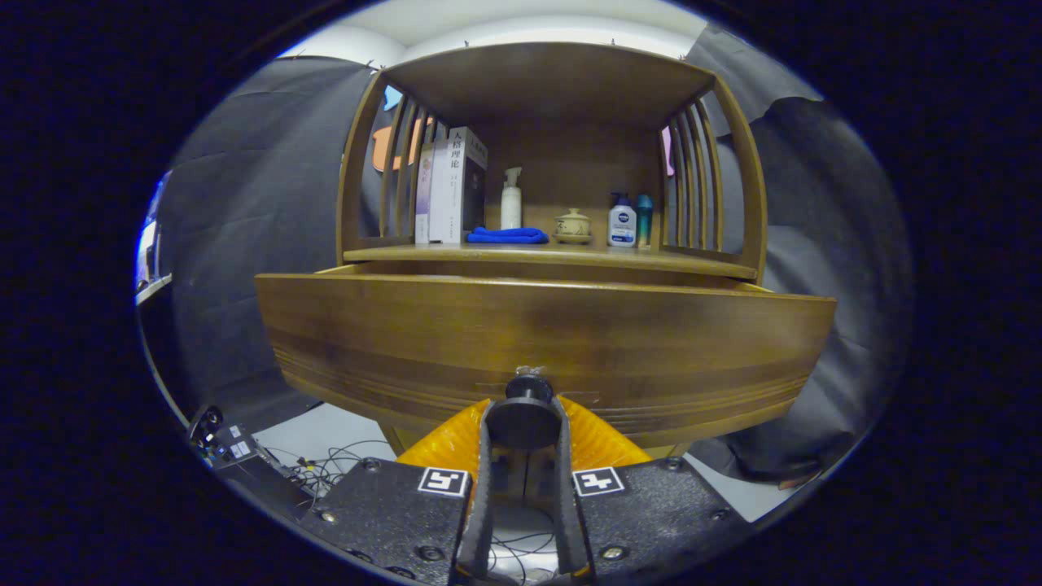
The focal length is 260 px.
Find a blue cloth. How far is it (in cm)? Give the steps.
Position in the image: (518, 234)
Edges: (468, 235), (547, 236)
Size in the image = √((547 − 468)² + (236 − 235)²) = 79 px
Real size ≈ 15.7 cm
Distance from the camera = focal length × real size / size in the image = 260 × 15.7 / 79 = 51.7 cm
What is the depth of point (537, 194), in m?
0.629
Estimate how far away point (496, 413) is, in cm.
11.0
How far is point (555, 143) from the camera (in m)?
0.582
